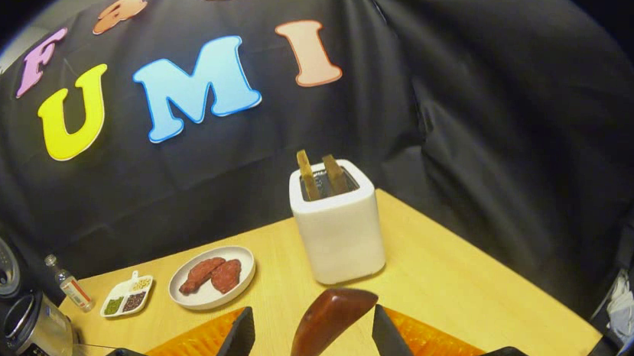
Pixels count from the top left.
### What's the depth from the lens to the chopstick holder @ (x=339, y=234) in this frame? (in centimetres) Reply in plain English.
The chopstick holder @ (x=339, y=234) lies at roughly 31.6 centimeters from the camera.

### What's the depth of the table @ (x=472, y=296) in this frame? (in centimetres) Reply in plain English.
The table @ (x=472, y=296) lies at roughly 24.6 centimeters from the camera.

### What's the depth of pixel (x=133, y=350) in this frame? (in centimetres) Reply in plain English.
Pixel (x=133, y=350) lies at roughly 23.3 centimeters from the camera.

